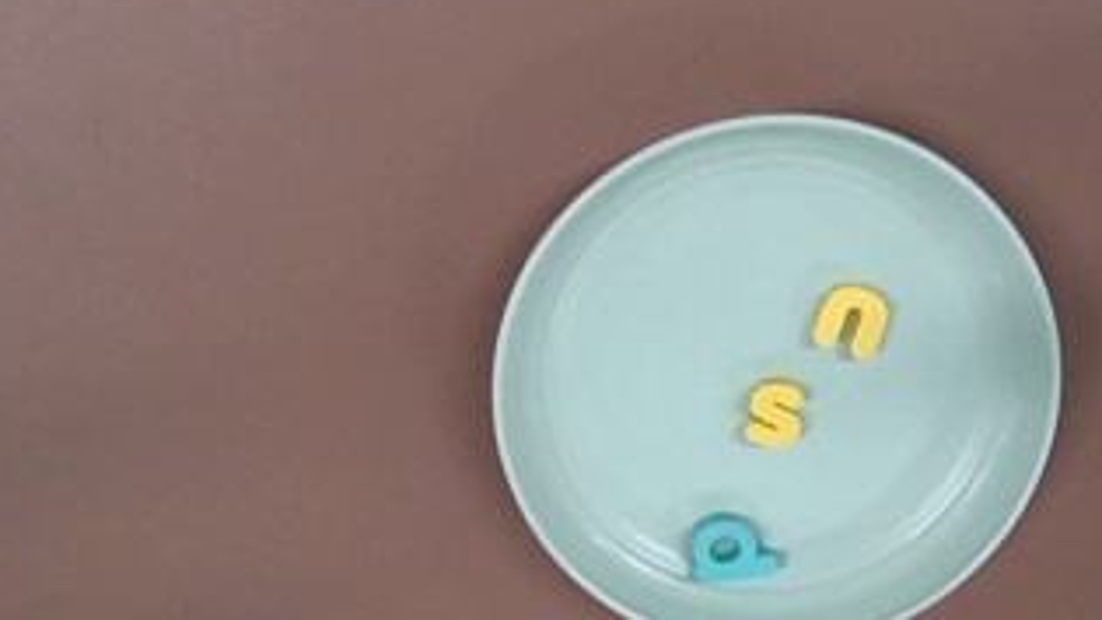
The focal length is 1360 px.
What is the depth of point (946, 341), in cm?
48.9
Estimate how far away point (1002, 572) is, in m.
0.53
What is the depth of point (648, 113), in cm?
46.2
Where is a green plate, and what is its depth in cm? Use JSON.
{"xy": [666, 338], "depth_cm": 48.6}
